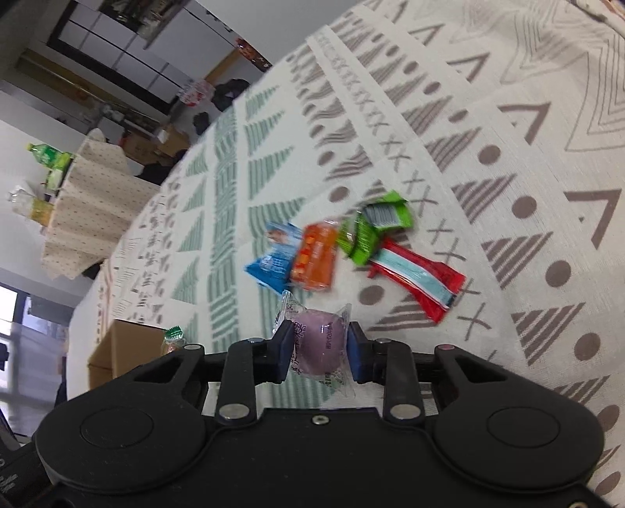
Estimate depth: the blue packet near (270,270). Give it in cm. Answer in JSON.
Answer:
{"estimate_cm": 23.5}
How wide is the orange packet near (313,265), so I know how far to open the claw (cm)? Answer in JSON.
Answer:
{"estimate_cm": 2.8}
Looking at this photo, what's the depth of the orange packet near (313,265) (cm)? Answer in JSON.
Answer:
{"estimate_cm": 21.5}
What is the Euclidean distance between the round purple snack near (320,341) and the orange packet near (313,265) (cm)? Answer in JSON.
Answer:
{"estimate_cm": 9.2}
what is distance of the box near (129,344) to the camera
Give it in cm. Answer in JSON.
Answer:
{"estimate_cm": 22.4}
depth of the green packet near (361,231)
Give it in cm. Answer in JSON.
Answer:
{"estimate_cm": 19.1}
